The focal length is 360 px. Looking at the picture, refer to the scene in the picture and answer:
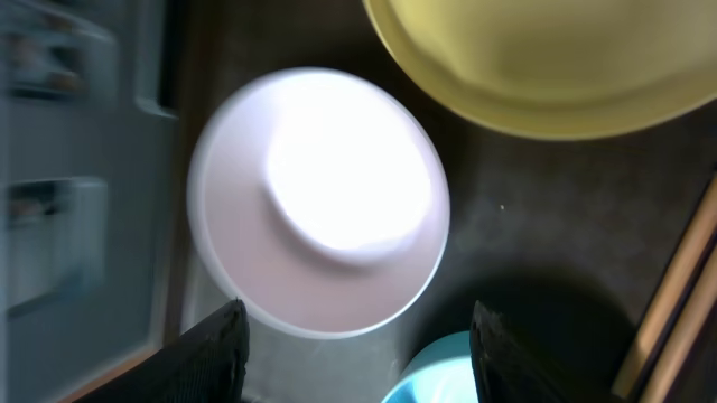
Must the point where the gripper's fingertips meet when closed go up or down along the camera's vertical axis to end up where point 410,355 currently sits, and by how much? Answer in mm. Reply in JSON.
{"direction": "down", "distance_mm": 56}

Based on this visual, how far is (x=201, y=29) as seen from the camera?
8.46 inches

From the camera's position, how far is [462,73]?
18.4 centimetres

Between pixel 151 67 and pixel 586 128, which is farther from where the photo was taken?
pixel 151 67

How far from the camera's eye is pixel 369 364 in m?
0.220

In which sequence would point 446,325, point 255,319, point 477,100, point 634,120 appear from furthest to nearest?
point 255,319 > point 446,325 > point 477,100 > point 634,120

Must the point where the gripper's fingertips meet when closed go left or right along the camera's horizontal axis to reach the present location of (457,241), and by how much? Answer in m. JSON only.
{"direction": "right", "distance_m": 0.056}

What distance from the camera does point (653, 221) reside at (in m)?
0.171

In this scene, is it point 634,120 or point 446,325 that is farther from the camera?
point 446,325

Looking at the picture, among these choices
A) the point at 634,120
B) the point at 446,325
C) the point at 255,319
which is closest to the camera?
the point at 634,120

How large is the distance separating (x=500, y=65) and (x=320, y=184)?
0.112 metres

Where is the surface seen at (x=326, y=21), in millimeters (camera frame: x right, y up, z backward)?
(-16, 98, -198)

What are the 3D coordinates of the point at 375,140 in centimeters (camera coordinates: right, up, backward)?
(1.1, 3.2, -19.6)

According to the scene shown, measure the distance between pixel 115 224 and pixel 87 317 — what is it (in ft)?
0.169

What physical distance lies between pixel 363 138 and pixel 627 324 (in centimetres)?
16.4

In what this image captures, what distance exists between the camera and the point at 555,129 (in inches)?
6.47

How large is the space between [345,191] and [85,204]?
131mm

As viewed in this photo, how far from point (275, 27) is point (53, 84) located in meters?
0.110

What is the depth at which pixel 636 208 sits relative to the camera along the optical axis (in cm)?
17.2

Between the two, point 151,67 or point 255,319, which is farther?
point 255,319

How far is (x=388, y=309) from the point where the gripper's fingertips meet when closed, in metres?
0.073

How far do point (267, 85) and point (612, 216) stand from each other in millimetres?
175

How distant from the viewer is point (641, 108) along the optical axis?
15.7cm

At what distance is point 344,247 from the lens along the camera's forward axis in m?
0.211

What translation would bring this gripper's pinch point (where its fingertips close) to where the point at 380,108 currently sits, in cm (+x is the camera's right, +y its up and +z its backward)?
(1.1, 7.5, -6.4)

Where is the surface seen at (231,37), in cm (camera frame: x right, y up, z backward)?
(-7.3, 9.6, -21.3)

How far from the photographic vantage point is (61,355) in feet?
0.602
